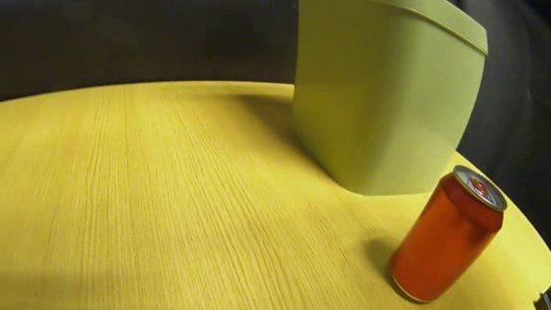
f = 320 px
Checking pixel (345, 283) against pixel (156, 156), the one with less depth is pixel (345, 283).
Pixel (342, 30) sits 322 mm from the camera.
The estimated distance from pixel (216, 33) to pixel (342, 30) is 283 mm.
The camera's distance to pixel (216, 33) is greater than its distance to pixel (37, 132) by 192 mm.
